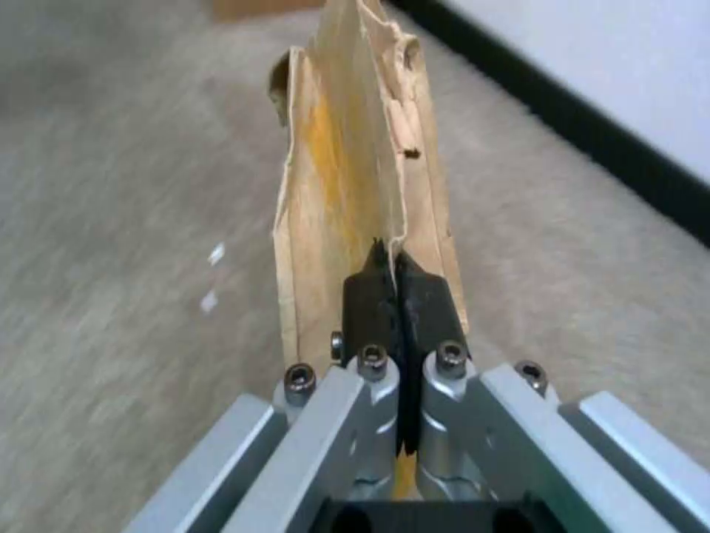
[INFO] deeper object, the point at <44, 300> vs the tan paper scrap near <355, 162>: the point at <44, 300>
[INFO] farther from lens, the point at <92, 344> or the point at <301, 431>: the point at <92, 344>
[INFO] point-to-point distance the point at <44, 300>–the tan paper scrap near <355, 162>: 19.7 cm
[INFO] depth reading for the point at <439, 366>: 9.0 cm
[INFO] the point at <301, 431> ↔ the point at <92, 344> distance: 19.4 cm
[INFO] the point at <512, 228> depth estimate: 36.8 cm
